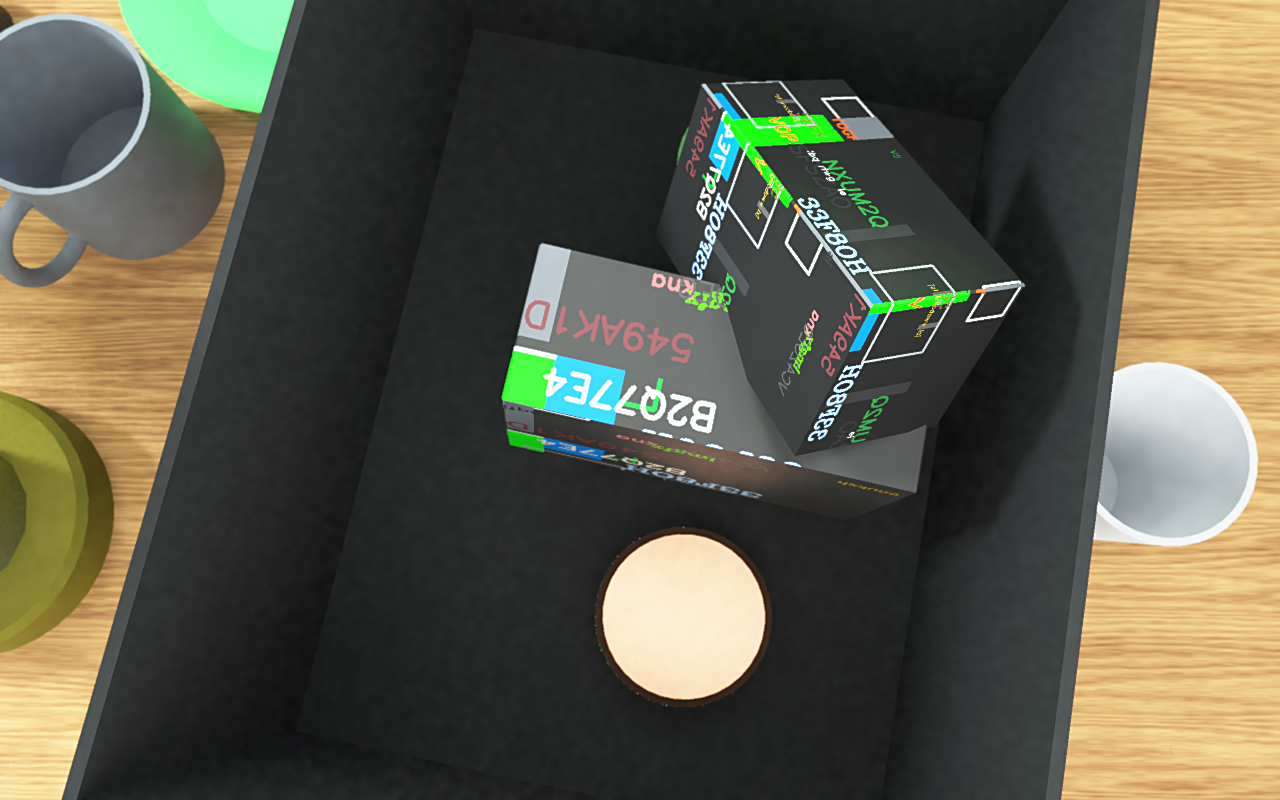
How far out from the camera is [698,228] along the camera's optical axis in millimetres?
443

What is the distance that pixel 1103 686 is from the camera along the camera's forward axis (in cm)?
55.8

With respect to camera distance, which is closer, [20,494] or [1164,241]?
[20,494]

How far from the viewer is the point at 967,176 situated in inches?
23.95

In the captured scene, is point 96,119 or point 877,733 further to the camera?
point 96,119

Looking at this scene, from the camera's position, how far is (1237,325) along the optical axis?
594 mm

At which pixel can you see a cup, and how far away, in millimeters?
(1172, 458), 524 millimeters

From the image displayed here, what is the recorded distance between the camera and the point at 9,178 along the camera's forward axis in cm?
54.6

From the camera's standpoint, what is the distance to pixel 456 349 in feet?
1.939

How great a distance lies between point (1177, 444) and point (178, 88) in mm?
558

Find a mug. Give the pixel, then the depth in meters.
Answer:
[80,130], 0.612 meters

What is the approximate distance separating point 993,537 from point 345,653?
1.053ft

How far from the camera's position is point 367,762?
509 millimetres

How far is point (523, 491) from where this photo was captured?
1.889 feet

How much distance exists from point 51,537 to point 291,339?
20.0 centimetres

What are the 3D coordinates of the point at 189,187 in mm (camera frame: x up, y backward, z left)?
(110, -575, 234)

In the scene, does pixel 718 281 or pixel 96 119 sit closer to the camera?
pixel 718 281

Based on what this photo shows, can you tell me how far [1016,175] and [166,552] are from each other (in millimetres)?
401

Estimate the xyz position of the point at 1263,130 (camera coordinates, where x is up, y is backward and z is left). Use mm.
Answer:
(150, -616, -346)
